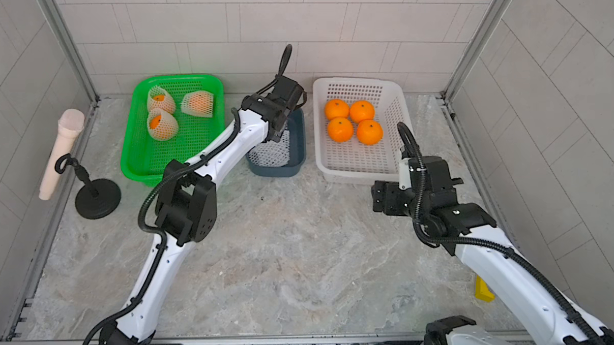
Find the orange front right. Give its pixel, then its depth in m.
(332, 108), 1.132 m
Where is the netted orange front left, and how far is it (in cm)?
(340, 129), 107.8 cm
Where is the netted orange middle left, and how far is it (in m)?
(162, 125), 1.045 m
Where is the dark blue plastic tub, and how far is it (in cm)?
(296, 161), 104.1 cm
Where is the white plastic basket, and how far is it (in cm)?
(353, 162), 105.7 cm
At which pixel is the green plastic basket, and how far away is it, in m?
(145, 157), 1.057 m
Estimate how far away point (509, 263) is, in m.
0.502
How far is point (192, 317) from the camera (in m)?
0.802
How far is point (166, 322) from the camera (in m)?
0.794
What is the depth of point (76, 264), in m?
0.867
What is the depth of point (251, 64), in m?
1.177
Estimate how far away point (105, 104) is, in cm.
120.0
